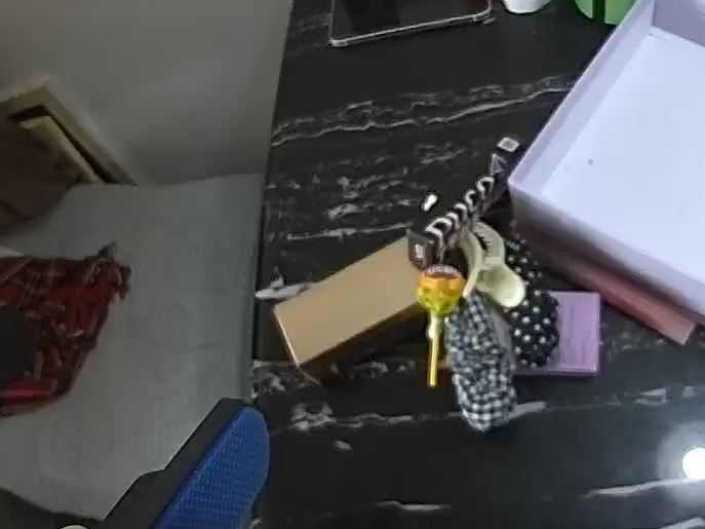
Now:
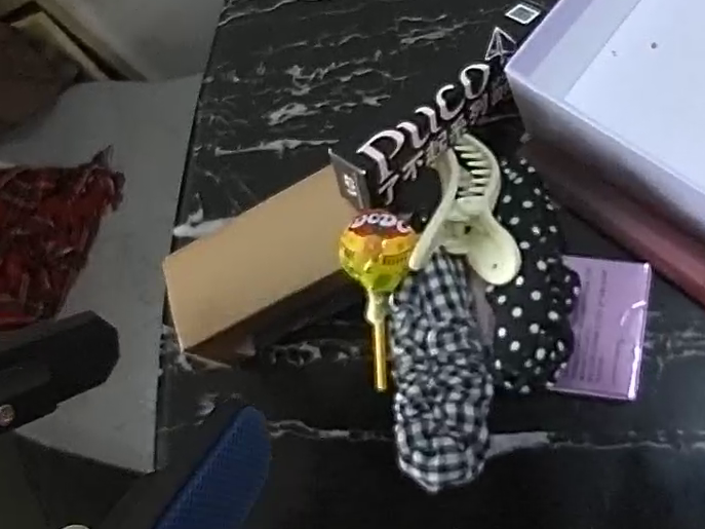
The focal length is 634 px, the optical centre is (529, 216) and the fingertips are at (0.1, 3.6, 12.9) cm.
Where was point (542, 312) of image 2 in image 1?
[540, 319]
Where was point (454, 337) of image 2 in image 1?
[488, 338]
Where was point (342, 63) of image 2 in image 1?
[379, 176]
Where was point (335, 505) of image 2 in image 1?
[403, 467]
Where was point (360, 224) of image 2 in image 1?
[432, 272]
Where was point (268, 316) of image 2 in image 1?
[352, 344]
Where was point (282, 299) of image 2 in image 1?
[364, 331]
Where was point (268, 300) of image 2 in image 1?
[354, 332]
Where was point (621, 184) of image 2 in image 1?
[579, 247]
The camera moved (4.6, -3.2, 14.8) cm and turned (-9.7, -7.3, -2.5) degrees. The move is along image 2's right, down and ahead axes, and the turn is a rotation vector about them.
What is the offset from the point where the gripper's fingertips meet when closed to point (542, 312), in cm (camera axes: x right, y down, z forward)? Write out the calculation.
Match in image 1: (540, 319)
Lens distortion: small
Without the rotation = (540, 319) rotated by (9.7, 7.3, 2.5) degrees = (619, 213)
Shift in y = 213 - 312 = -99 px
Pixels from centre = 213 - 216 = -3 px
Depth = (focal length * move down - pixels from centre * move ahead) / shift = (634 * (-3.2) - (-3) * 14.8) / (-99) = (-2028.8 - (-44.4)) / (-99) = -1984.4 / (-99) = 20.0 cm
Right of the camera = (x - centre x) * depth / focal length = (542 - 529) * 20.0 / 634 = 0.4 cm
Down from the camera = (y - centre y) * depth / focal length = (312 - 216) * 20.0 / 634 = 3.0 cm
Offset = (right, down, depth) - fingertips = (0.4, 3.0, 20.0) - (0.1, 3.6, 12.9) = (0.3, -0.6, 7.1) cm
If I closed now, would that point be between the fingertips? no
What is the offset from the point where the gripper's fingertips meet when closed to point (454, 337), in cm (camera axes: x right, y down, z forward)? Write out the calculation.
Match in image 1: (488, 338)
Lens distortion: small
Without the rotation = (488, 338) rotated by (9.7, 7.3, 2.5) degrees = (566, 229)
Shift in x = 566 - 454 = 112 px
Pixels from centre = 566 - 529 = 37 px
Depth = (focal length * move right - pixels from centre * move ahead) / shift = (634 * 4.6 - 37 * 14.8) / 112 = (2916.4 - 547.6) / 112 = 2368.8 / 112 = 21.2 cm
Right of the camera = (x - centre x) * depth / focal length = (454 - 529) * 21.2 / 634 = -2.5 cm
Down from the camera = (y - centre y) * depth / focal length = (337 - 216) * 21.2 / 634 = 4.0 cm
Offset = (right, down, depth) - fingertips = (-2.5, 4.0, 21.2) - (0.1, 3.6, 12.9) = (-2.6, 0.4, 8.3) cm
If I closed now, would that point be between the fingertips? no
